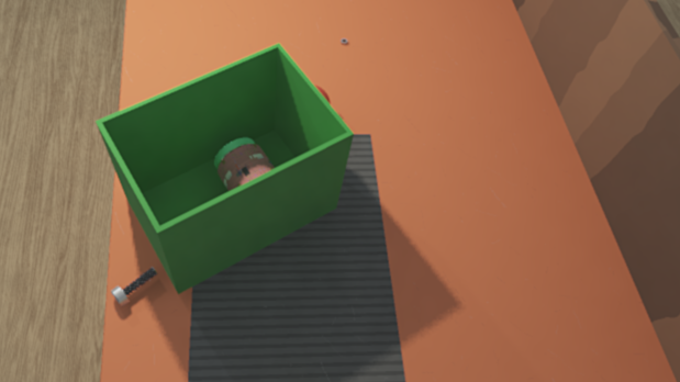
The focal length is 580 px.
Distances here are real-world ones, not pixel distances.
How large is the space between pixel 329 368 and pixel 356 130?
17.31 inches

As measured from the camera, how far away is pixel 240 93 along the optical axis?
36.19 inches

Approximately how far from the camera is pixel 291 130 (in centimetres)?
99.6

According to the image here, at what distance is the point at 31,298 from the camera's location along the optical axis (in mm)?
1660

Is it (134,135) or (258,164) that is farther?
(258,164)

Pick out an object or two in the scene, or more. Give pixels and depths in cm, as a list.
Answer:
- bolt (132, 287): 87.1 cm

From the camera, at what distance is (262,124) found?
3.379 ft

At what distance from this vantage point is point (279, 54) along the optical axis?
891 millimetres

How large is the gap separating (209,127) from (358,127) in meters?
0.295

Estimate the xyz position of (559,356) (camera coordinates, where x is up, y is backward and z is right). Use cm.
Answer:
(-24.8, -92.7, 32.7)

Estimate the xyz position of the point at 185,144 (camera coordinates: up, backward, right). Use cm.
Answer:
(7.7, -93.6, -25.5)

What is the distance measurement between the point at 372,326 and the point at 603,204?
470mm

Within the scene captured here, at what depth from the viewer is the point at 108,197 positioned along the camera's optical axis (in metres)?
1.855

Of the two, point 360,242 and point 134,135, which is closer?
point 134,135

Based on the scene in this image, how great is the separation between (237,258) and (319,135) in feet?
0.769

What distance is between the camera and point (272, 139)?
3.472 feet

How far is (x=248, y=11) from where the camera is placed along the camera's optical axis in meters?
1.222

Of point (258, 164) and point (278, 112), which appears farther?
point (278, 112)
